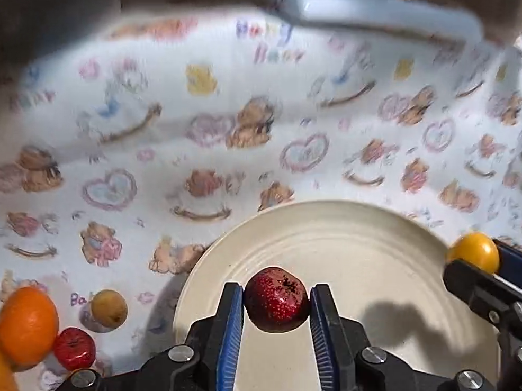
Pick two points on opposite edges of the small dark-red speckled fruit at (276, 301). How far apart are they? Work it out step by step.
Actual size ≈ 2.5 cm
Edges: (265, 268), (287, 332)
Size in pixels = √((287 − 265)² + (332 − 268)²) = 68 px
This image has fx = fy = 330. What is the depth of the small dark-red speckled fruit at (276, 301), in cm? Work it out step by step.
Depth = focal length × actual size ÷ size in pixels = 330 × 2.5 ÷ 68 = 12.1 cm
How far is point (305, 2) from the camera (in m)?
0.144
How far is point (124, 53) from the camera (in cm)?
13.1
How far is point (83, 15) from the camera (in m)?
0.124
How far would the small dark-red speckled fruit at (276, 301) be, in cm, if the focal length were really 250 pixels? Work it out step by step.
Depth = focal length × actual size ÷ size in pixels = 250 × 2.5 ÷ 68 = 9.2 cm
